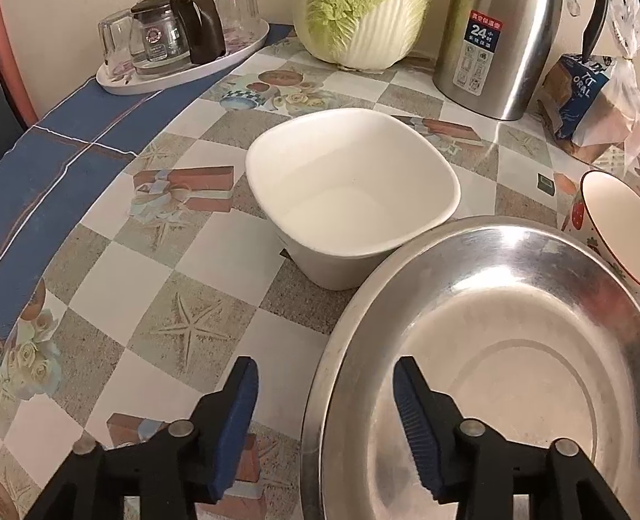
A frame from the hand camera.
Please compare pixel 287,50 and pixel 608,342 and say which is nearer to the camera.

pixel 608,342

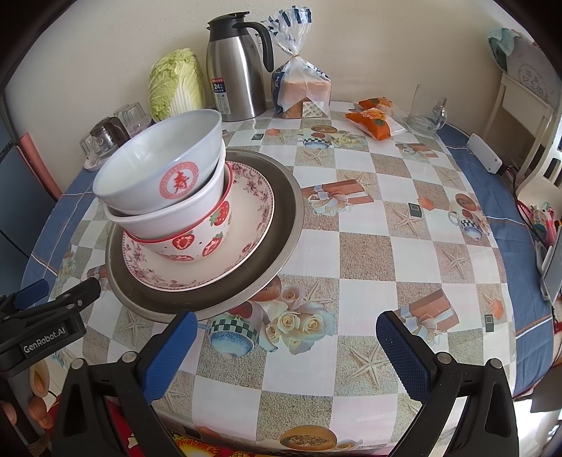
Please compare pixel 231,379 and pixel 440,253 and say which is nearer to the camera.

pixel 231,379

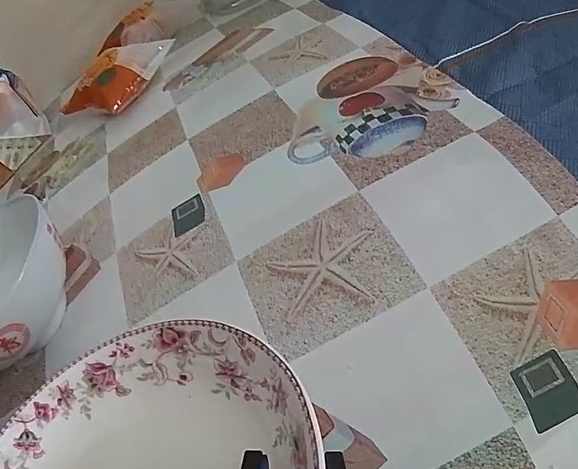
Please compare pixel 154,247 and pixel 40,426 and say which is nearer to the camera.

pixel 40,426

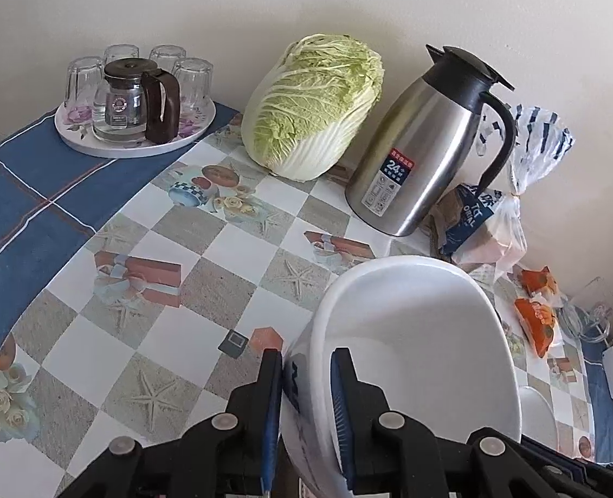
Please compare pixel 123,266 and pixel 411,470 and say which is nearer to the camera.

pixel 411,470

